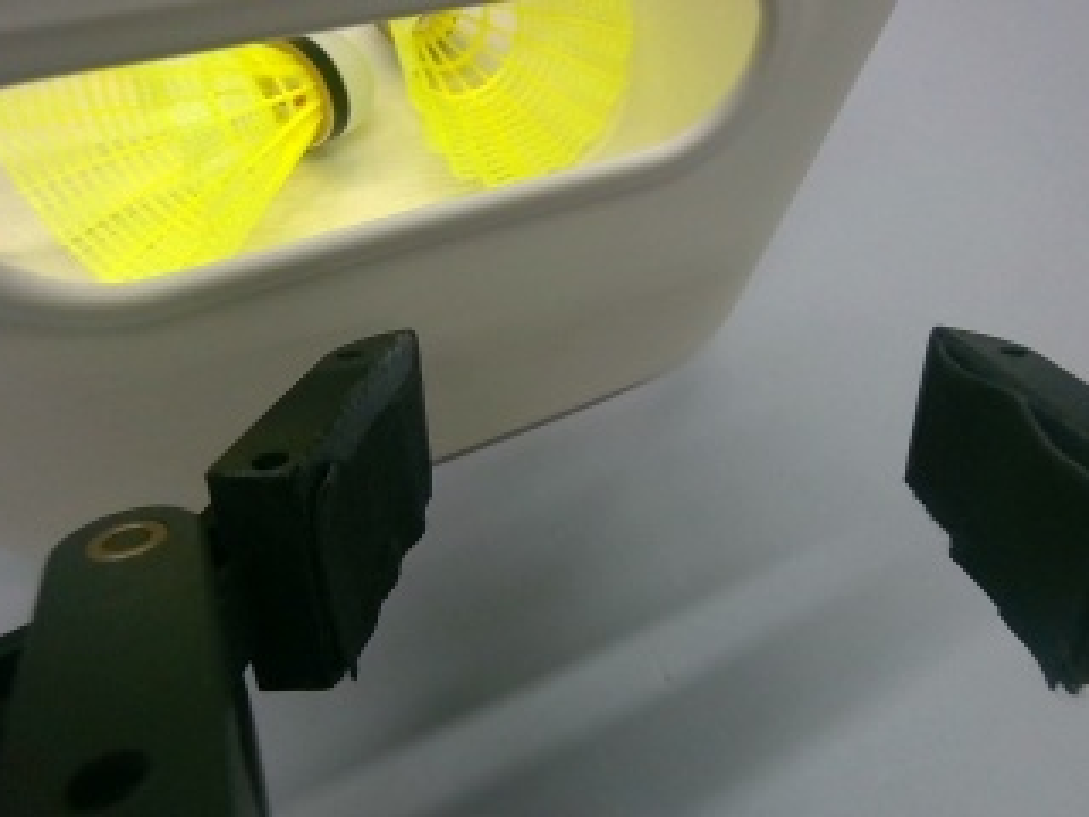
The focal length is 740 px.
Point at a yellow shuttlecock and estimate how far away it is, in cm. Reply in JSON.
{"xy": [515, 66], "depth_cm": 21.1}
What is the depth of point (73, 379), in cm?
8.7
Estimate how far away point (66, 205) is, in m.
0.172
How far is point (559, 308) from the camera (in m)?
0.124
